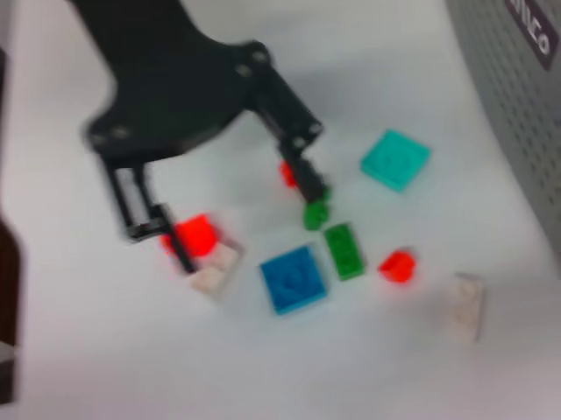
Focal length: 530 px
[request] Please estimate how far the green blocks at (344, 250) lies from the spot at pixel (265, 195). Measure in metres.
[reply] 0.068 m
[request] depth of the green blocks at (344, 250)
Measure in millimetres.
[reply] 311 mm
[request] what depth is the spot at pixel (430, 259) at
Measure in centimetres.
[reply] 30.9 cm
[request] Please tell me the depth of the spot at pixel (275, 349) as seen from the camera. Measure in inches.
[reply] 11.9 in
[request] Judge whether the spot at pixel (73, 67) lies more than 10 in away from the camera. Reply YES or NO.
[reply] YES
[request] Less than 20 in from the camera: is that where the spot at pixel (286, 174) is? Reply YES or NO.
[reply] YES
